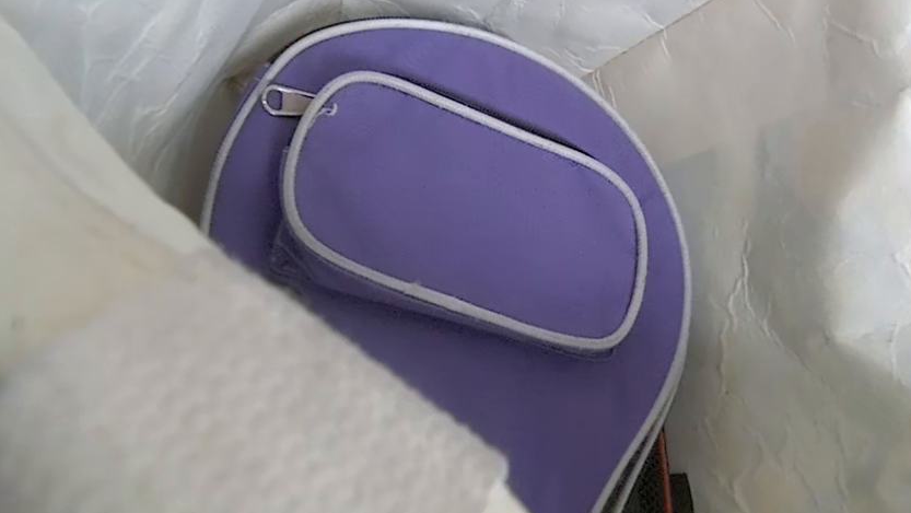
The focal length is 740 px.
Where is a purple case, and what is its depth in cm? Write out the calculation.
Location: (458, 231)
Endpoints: (288, 47), (659, 426)
Apparent size = sqrt((659 - 288)**2 + (426 - 47)**2) = 530 px
Physical size ~ 21.7 cm
Distance from the camera = focal length * physical size / apparent size = 740 * 21.7 / 530 = 30.3 cm
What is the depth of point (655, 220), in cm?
34.8
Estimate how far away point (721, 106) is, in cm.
34.0
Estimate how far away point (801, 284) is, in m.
0.322
